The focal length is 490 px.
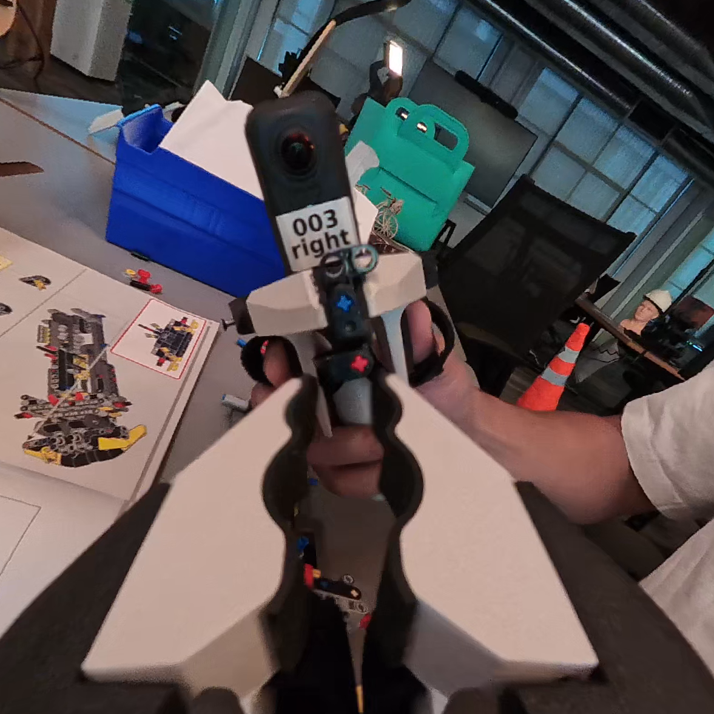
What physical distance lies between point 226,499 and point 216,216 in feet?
1.441

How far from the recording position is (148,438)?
0.918 ft

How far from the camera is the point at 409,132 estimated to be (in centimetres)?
136.5

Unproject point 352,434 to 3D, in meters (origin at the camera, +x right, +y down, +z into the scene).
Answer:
(-0.003, 0.037, 0.220)

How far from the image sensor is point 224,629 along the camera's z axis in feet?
0.202

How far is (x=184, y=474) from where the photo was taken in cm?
9.4

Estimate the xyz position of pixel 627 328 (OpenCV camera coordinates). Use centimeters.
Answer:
(200.3, -16.6, 376.0)

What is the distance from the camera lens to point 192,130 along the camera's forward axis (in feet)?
1.981

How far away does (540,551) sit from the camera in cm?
7.7

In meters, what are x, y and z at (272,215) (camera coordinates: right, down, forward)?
(-0.045, -0.069, 0.268)

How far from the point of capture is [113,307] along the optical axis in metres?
0.387

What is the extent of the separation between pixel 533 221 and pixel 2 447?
1.467 metres

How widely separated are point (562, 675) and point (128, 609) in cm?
6.0

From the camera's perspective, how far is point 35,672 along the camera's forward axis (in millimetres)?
56

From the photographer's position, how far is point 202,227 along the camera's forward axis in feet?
1.607

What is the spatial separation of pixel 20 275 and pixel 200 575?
37.3 centimetres
